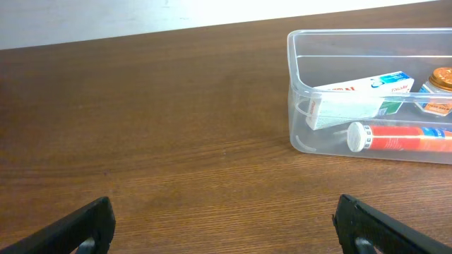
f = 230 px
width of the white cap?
2.5 cm
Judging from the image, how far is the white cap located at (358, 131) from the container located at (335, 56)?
10.9 cm
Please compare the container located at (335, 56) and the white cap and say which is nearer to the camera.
The white cap
